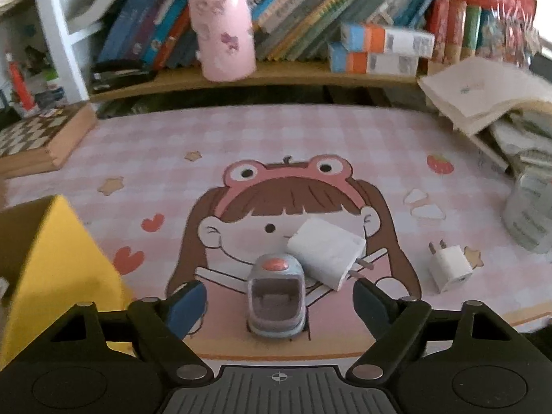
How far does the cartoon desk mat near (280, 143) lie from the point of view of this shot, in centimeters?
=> 36.9cm
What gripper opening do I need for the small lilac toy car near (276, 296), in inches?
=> 1.5in
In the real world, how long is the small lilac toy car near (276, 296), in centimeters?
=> 5.7cm
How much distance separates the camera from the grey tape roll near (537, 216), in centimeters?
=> 21.9cm
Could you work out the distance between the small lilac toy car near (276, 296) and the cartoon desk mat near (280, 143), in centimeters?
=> 23.0cm
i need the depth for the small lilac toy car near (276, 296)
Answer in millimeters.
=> 186mm
